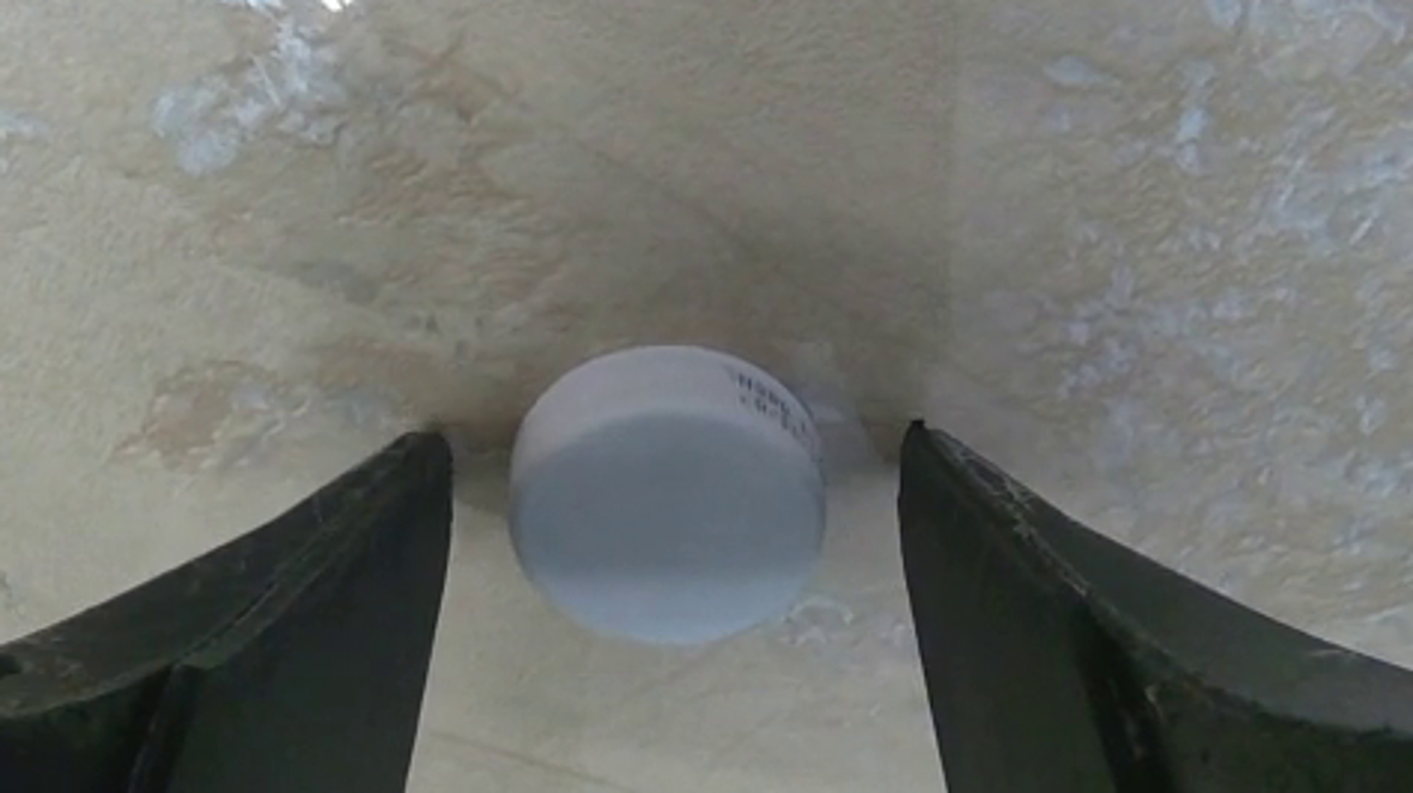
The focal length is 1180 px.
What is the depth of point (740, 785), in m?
0.186
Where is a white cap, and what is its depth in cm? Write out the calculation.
Location: (666, 466)
Endpoints: (514, 494), (824, 494)
Apparent size = 824 - 514 = 310 px
Real size ~ 3.7 cm
Depth = focal length * real size / apparent size = 1180 * 3.7 / 310 = 14.1 cm
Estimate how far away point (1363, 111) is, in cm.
13.0
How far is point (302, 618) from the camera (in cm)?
9.1
